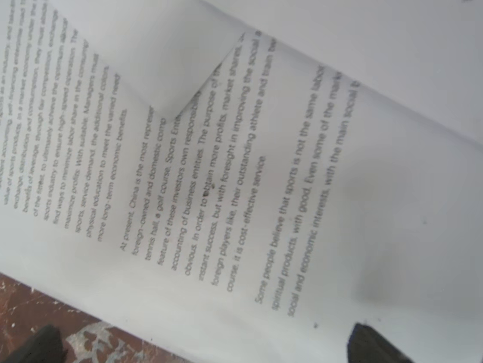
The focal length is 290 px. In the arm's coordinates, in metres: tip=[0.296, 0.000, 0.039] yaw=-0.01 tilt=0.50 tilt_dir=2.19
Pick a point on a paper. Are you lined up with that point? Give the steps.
Paper: at (274, 219)
Where the gripper would land: (222, 292)
Error right in the image: about 0.022 m
Error up in the image: about 0.031 m
Image right, in the arm's axes = (cos(yaw), sin(yaw)) = (cos(-0.01), sin(-0.01)) = (1.000, -0.010)
Image up, in the arm's axes = (-sin(yaw), cos(yaw)) = (0.010, 1.000)
Move = error right * image right + error up * image up = 0.022 * (1.000, -0.010) + 0.031 * (0.010, 1.000) = (0.022, 0.031) m
Goal = tip + move = (0.296, 0.000) + (0.022, 0.031) = (0.318, 0.031) m
Length of the move = sqrt(0.022^2 + 0.031^2) = 0.038 m
Lined up (within 0.02 m)? 0.038 >= 0.02, so no
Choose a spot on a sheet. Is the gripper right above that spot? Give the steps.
Sheet: at (162, 35)
Where the gripper would land: (222, 292)
Error right in the image: about -0.025 m
Error up in the image: about 0.102 m
Image right, in the arm's axes = (cos(yaw), sin(yaw)) = (cos(-0.01), sin(-0.01)) = (1.000, -0.010)
Image up, in the arm's axes = (-sin(yaw), cos(yaw)) = (0.010, 1.000)
Move = error right * image right + error up * image up = -0.025 * (1.000, -0.010) + 0.102 * (0.010, 1.000) = (-0.024, 0.102) m
Goal = tip + move = (0.296, 0.000) + (-0.024, 0.102) = (0.272, 0.102) m
Length of the move = sqrt((-0.024)^2 + 0.102^2) = 0.105 m
Lined up (within 0.02 m)? 0.105 >= 0.02, so no
